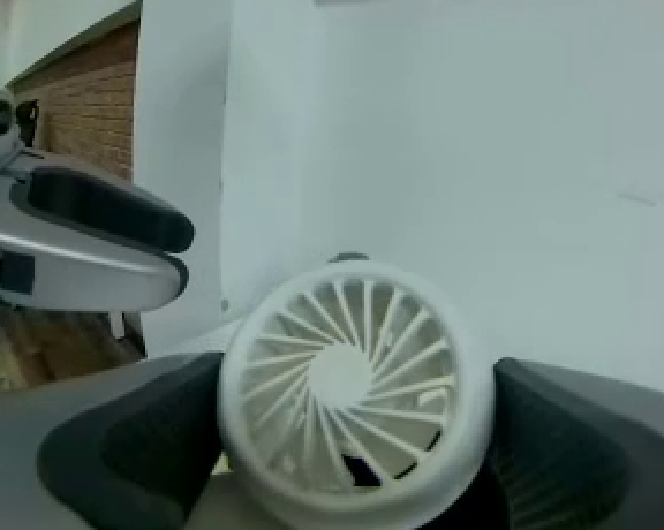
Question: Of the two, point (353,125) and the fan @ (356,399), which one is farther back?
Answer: Point (353,125)

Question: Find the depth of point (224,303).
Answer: 66 centimetres

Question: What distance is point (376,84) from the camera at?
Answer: 54 centimetres

